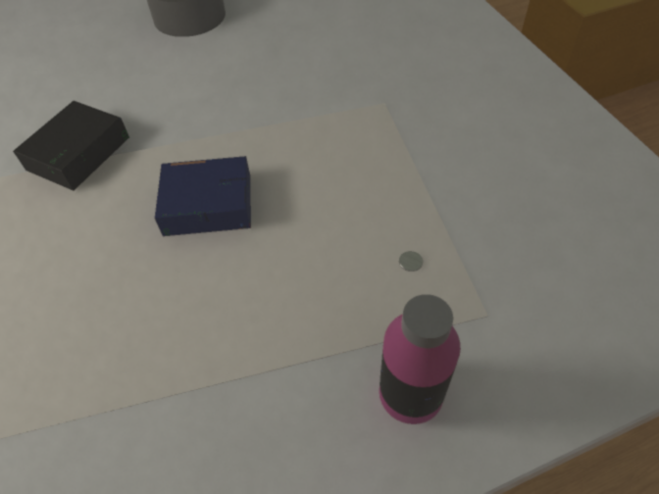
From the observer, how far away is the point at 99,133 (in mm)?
570

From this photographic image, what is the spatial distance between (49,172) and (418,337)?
0.424 m

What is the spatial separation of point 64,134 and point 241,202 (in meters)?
0.215

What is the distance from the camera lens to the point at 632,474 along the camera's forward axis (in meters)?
1.184

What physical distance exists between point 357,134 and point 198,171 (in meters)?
0.176

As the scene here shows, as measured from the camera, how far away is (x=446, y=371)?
345mm

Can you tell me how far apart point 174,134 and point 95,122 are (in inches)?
3.13

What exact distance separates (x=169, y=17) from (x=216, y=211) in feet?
1.118

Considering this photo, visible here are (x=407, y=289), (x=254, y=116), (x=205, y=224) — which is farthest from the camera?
(x=254, y=116)

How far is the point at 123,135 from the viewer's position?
597mm

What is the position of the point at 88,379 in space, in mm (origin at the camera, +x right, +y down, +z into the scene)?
(-191, 105, 441)

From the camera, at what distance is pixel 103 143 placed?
0.576 metres

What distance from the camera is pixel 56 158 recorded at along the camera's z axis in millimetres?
550

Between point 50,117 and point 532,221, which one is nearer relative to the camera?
point 532,221

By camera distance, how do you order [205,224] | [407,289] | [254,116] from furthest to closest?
1. [254,116]
2. [205,224]
3. [407,289]

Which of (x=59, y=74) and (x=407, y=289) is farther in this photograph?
(x=59, y=74)

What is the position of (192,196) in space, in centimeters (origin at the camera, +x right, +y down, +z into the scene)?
(-12.7, -4.7, 51.5)

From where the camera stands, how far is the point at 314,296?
1.571 ft

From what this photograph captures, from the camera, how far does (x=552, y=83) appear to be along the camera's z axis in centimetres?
64.0

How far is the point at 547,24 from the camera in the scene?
1.725 meters

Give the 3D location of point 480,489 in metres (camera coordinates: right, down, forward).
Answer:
(0.104, 0.168, 0.382)

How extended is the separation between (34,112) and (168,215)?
270mm
